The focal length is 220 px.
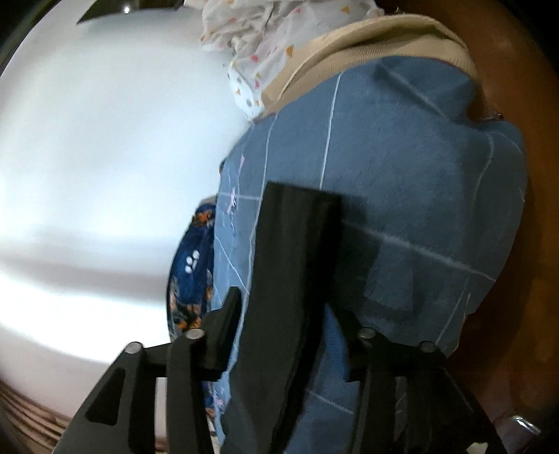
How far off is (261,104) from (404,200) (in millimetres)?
617

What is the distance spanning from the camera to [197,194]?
2.324 ft

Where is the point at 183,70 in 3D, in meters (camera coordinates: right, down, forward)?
(-0.363, -0.641, 0.579)

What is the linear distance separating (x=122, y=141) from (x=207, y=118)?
0.33 m

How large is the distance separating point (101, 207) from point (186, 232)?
35.7cm

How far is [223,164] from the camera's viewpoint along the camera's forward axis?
630 millimetres

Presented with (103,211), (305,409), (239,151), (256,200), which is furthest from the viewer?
(103,211)

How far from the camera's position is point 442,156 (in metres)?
0.07

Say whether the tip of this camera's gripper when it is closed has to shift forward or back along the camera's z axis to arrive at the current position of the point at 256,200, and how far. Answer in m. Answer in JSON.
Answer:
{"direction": "forward", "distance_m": 0.136}

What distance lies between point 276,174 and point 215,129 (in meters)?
0.62

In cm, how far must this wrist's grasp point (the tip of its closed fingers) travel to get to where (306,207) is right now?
5.9

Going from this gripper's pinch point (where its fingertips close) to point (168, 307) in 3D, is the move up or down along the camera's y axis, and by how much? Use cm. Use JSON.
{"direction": "down", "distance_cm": 21.5}

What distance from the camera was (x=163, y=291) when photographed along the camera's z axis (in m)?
0.71

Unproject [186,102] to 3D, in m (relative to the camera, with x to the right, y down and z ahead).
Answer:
(-0.336, -0.495, 0.620)

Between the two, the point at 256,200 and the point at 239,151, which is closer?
the point at 256,200

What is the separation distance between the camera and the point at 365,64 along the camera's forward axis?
0.10 m

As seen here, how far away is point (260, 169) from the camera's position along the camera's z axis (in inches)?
10.31

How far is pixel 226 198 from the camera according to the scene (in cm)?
48.2

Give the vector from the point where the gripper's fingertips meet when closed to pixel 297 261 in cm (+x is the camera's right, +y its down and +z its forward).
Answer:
(1.1, -2.0, 1.3)

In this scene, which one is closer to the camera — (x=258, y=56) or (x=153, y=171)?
(x=258, y=56)

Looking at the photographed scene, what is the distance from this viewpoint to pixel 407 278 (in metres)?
0.09

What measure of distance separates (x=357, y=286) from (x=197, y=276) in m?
0.58

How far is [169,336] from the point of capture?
0.72m

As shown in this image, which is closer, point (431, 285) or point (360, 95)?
point (431, 285)

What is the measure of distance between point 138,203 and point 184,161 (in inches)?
8.73

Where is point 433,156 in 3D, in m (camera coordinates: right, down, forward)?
(0.071, -0.037, 0.075)

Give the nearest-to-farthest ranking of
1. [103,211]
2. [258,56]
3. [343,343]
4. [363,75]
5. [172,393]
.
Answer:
[172,393]
[343,343]
[363,75]
[258,56]
[103,211]
